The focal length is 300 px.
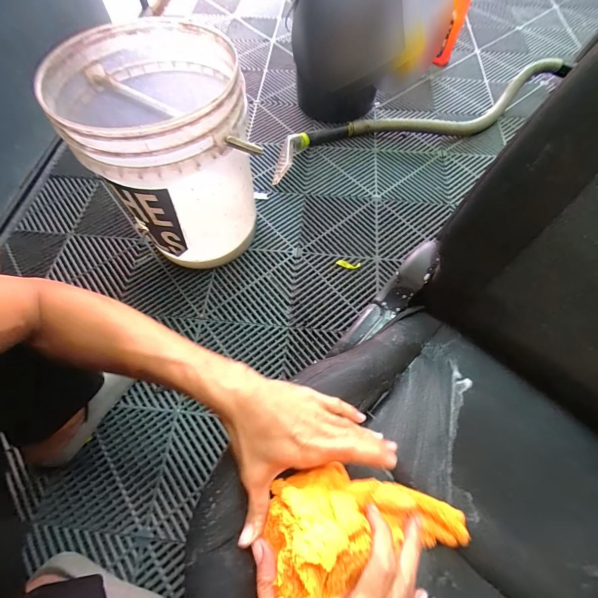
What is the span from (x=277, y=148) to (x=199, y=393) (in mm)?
838

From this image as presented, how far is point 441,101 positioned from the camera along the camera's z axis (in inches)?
40.60

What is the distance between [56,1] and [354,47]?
2.469 ft

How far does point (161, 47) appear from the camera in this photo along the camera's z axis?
1.840ft

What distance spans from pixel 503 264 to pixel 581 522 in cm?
30.5

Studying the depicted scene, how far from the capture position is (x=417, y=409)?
0.384 meters

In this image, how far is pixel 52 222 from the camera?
32.45 inches

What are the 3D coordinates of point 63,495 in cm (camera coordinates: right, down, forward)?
(-42.0, 35.0, 53.5)

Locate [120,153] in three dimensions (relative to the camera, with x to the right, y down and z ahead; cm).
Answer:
(-24.8, -20.3, 41.7)

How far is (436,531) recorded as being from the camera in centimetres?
29.2

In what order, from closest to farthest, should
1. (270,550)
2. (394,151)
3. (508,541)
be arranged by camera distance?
(270,550)
(508,541)
(394,151)

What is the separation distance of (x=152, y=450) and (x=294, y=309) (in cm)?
39.2

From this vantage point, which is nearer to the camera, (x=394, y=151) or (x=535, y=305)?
(x=535, y=305)

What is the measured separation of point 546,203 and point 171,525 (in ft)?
2.425

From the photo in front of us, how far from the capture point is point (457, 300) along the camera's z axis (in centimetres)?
44.5

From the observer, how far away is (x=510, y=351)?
43.3 centimetres

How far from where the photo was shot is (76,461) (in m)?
0.558

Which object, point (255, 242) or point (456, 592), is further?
point (255, 242)

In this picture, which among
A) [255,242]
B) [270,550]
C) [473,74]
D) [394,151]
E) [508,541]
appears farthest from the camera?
[473,74]

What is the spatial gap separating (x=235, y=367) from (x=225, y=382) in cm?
2.4

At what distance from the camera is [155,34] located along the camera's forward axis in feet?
1.768

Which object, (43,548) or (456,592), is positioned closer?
(456,592)

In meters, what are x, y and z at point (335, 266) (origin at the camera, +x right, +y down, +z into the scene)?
(0.090, -0.079, 0.738)
